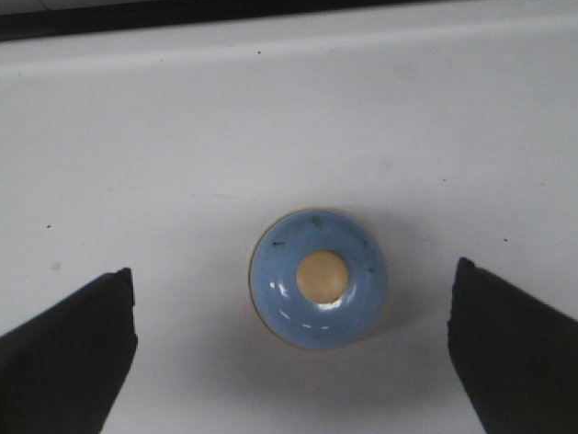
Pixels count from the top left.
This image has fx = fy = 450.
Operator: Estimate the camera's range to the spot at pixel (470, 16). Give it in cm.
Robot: Roughly 23.4 cm from the viewpoint.
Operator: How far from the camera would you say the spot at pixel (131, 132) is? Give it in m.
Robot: It's about 0.226 m away.
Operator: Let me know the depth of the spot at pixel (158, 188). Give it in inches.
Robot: About 8.7 in from the camera.
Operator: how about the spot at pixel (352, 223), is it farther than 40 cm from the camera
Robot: Nope
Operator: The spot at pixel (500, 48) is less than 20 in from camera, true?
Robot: Yep
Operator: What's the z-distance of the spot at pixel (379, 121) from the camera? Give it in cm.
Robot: About 22.7 cm.
